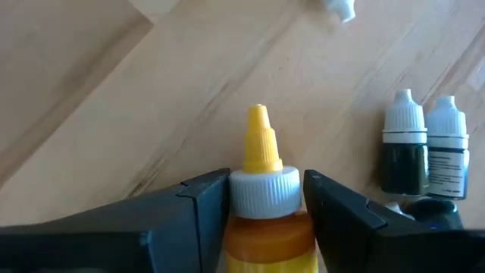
- Where along the depth axis is the yellow-tipped dropper bottle at column 261, row 190, counting from the camera? Roughly is fine. Don't use digits.
- three inches
